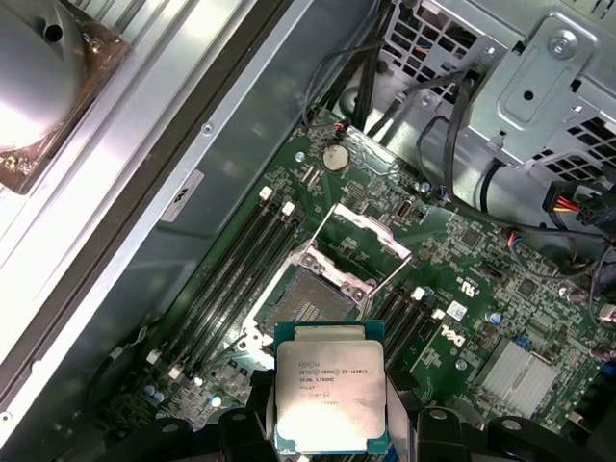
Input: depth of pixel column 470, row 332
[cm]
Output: 29.4 cm
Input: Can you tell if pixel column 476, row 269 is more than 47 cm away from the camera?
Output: No
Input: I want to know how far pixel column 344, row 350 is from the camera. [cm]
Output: 14.6 cm
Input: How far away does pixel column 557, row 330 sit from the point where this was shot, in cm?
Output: 29.4 cm
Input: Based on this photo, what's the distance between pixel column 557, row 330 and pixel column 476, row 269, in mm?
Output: 79 mm
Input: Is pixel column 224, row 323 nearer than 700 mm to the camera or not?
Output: Yes
